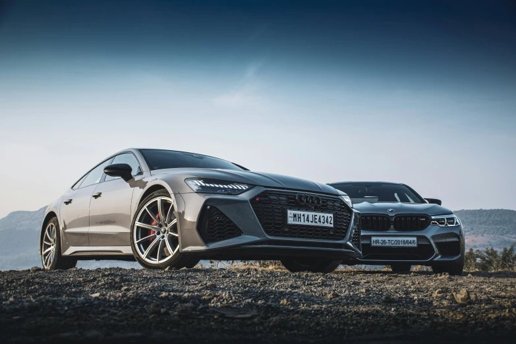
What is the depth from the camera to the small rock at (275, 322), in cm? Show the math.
Opposite edges: (268, 321), (284, 321)
Real size across the line of sight: about 8.0 cm
Size in the image = 284 - 268 = 16 px
Focal length: about 490 px
Distance = focal length * real size / size in the image = 490 * 8.0 / 16 = 245.0 cm
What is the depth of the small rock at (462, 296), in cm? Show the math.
Opposite edges: (453, 296), (470, 296)
Real size across the line of sight: about 11.6 cm
Size in the image = 470 - 453 = 17 px
Distance = focal length * real size / size in the image = 490 * 11.6 / 17 = 334.4 cm
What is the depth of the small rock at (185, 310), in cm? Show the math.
Opposite edges: (176, 309), (193, 309)
Real size across the line of sight: about 8.8 cm
Size in the image = 193 - 176 = 17 px
Distance = focal length * real size / size in the image = 490 * 8.8 / 17 = 253.6 cm
